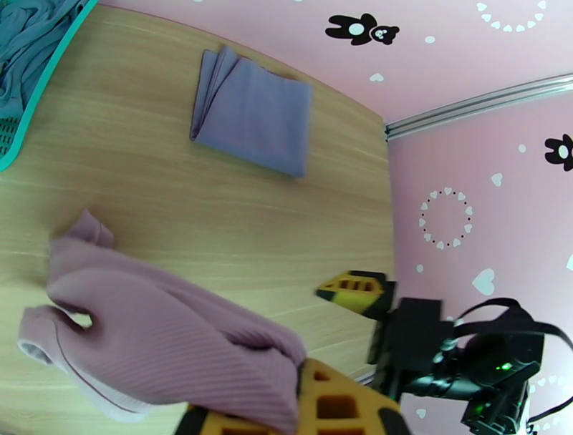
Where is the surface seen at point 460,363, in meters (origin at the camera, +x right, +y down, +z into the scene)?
(0.159, 0.129, 0.221)

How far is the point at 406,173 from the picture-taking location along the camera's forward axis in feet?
2.756

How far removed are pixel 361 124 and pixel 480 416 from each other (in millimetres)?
706

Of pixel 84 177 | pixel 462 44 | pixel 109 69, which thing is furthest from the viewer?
pixel 462 44

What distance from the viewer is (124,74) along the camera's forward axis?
0.365 meters

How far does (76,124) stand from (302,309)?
494 mm

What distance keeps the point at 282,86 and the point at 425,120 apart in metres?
0.479

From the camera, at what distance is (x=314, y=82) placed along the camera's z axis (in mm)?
645

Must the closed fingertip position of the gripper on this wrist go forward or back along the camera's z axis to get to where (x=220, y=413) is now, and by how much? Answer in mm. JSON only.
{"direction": "back", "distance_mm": 32}

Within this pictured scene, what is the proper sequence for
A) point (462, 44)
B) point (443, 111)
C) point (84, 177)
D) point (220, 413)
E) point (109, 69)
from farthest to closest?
point (443, 111) → point (462, 44) → point (109, 69) → point (84, 177) → point (220, 413)

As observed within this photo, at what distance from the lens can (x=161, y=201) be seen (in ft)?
1.312

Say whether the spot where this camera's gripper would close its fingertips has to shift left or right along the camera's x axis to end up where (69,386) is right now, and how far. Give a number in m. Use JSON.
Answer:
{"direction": "left", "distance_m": 0.300}

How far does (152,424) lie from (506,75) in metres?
1.027

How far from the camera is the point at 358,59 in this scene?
57.3cm

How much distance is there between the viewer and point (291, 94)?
21.17 inches

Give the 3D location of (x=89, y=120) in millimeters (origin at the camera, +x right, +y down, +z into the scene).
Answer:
(-282, -146, 331)

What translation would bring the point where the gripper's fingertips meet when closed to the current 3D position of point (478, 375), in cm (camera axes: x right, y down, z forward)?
(16.4, 8.6, 10.6)

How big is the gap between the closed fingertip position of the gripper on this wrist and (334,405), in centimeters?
2.3

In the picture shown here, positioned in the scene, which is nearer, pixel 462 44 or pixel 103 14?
pixel 103 14

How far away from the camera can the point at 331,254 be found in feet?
2.014

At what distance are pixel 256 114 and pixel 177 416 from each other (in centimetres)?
51.4

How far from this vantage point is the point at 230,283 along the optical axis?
457mm

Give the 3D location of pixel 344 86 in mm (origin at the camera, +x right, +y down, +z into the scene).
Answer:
(138, -340, 684)

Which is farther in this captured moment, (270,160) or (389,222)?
(389,222)

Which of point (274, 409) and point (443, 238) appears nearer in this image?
point (274, 409)

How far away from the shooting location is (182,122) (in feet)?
1.409

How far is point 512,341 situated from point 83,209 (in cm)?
48.6
